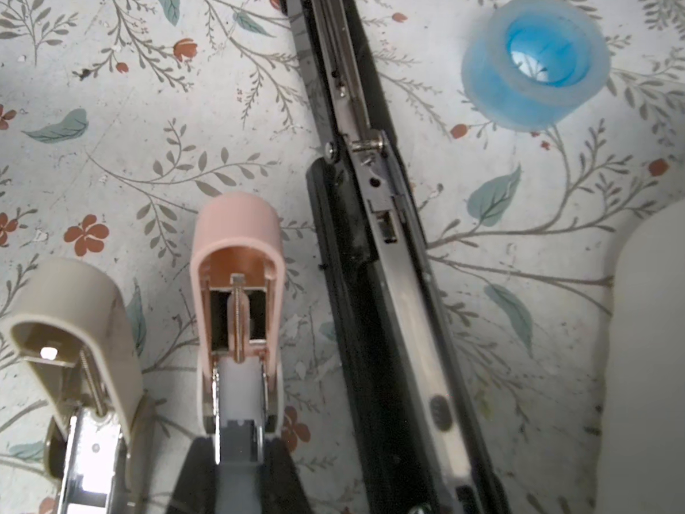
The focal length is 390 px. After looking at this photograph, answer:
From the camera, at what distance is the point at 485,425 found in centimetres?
16.0

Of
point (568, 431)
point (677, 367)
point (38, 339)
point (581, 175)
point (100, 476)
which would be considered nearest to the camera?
point (38, 339)

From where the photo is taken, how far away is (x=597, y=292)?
0.606ft

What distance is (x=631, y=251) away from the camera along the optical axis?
178 millimetres

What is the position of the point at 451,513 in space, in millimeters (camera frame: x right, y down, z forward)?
(27, 64, 118)

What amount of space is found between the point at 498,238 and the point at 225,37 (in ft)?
0.483

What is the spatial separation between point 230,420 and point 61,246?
104 mm

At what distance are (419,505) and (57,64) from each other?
22.0 centimetres

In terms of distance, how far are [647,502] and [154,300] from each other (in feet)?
0.533

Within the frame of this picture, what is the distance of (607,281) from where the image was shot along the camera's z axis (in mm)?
187

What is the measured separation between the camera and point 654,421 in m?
0.144

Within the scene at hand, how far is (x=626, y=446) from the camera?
0.152 m

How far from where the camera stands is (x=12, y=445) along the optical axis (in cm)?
11.5

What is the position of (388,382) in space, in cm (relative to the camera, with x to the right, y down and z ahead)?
(1.3, 3.8, 13.6)

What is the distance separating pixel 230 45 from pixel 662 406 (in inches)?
7.74

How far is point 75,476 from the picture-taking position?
10.3cm

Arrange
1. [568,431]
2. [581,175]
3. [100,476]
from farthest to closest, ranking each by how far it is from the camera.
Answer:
1. [581,175]
2. [568,431]
3. [100,476]

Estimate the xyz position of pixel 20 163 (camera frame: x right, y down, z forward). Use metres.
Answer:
(-0.136, -0.037, 0.136)

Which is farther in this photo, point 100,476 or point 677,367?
point 677,367

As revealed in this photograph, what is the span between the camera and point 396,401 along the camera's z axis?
13.3 cm

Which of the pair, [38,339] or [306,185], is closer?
[38,339]

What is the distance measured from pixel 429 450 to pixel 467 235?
0.085 meters
